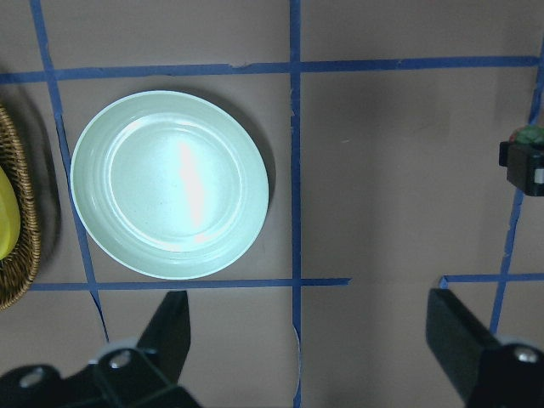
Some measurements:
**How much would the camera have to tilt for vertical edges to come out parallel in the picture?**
70°.

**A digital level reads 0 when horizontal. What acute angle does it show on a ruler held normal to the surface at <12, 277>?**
51°.

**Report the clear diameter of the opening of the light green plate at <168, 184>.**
19 centimetres.

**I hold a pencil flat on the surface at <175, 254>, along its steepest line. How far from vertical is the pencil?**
73°.

